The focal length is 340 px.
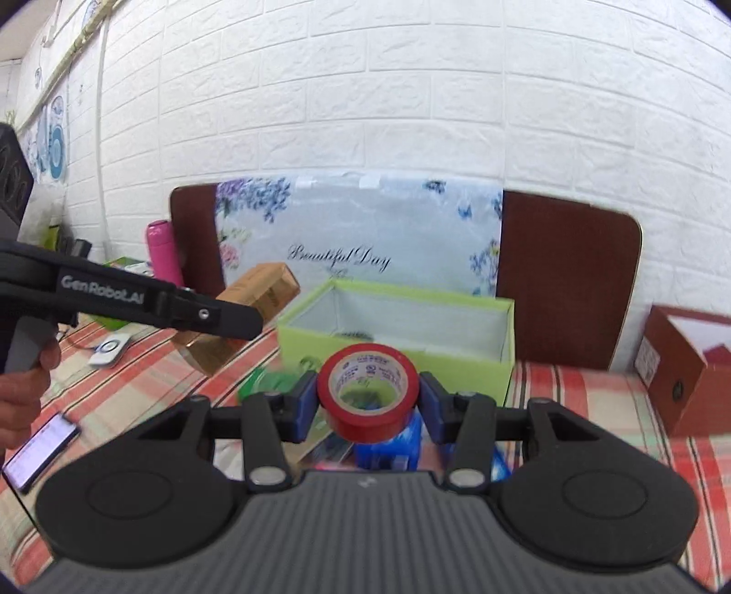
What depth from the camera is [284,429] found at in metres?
0.092

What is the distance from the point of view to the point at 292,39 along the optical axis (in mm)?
426

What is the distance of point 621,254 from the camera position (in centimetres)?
36.4

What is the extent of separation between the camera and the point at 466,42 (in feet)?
1.159

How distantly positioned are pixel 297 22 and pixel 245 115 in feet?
0.618

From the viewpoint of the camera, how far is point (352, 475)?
5.8cm

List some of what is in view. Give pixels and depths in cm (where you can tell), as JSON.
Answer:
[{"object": "golden carton", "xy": [256, 288]}, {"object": "phone", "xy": [39, 449]}, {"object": "red tape roll", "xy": [368, 392]}, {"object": "flowered bag", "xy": [360, 238], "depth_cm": 49.1}, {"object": "green box", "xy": [398, 343]}, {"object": "pink bottle", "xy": [162, 251], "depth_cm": 58.2}]

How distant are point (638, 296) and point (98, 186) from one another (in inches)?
50.52

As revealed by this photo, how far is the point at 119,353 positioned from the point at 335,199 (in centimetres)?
43.9

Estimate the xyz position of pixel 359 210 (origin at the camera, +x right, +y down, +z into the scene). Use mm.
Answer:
(-11, -124, 477)

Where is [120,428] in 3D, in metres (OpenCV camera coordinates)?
(-0.312, 0.167, 0.322)

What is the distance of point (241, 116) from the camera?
1.668 ft

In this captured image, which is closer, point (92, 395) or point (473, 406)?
point (473, 406)

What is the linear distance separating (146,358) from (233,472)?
0.328 metres

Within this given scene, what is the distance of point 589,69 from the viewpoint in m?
0.305

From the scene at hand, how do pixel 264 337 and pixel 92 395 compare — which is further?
pixel 264 337

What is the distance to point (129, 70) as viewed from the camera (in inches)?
21.73

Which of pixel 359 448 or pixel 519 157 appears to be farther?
pixel 519 157
